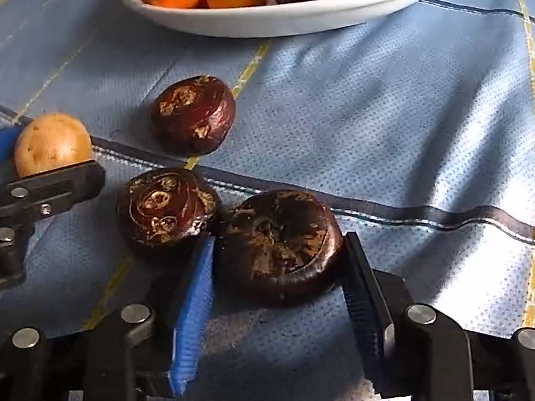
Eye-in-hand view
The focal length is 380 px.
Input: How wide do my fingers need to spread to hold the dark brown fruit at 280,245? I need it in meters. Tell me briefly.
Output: The breadth of the dark brown fruit at 280,245 is about 0.037 m.
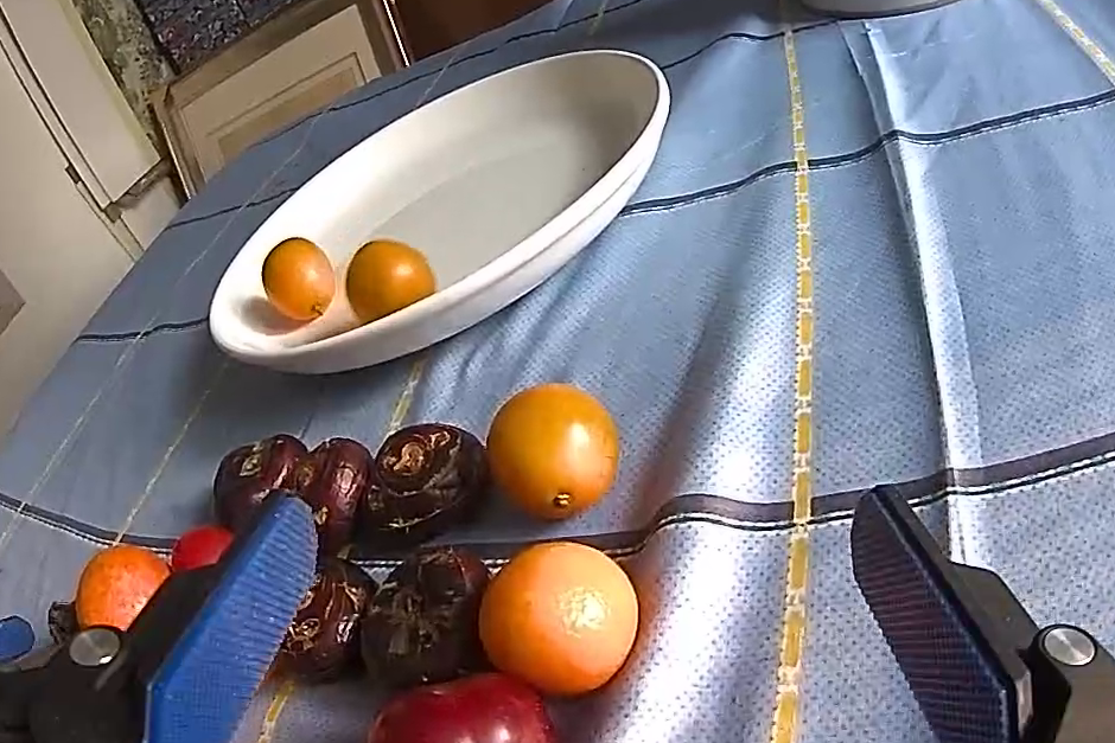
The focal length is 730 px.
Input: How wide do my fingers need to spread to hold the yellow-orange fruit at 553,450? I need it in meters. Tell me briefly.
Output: The breadth of the yellow-orange fruit at 553,450 is about 0.036 m.
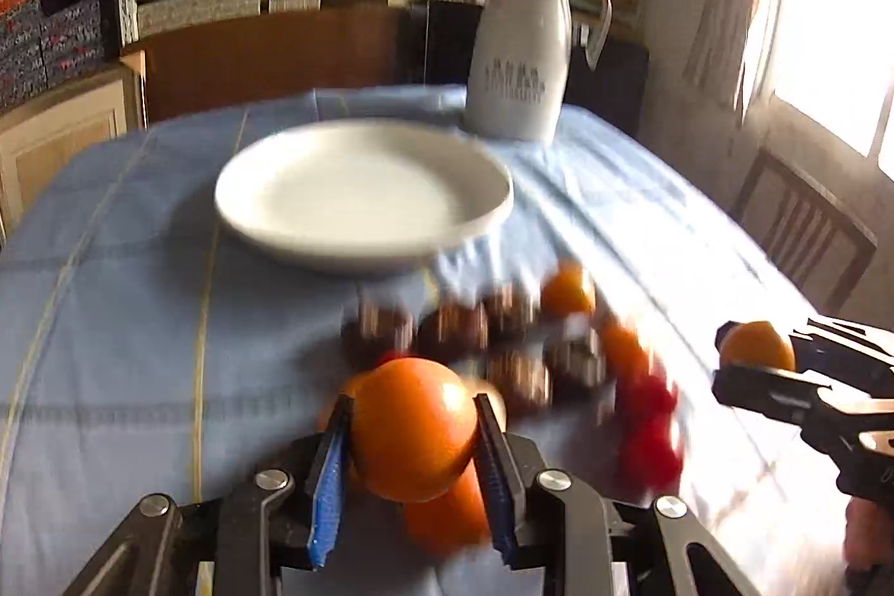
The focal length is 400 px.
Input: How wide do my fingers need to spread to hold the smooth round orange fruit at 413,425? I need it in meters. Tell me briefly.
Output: The breadth of the smooth round orange fruit at 413,425 is about 0.033 m.
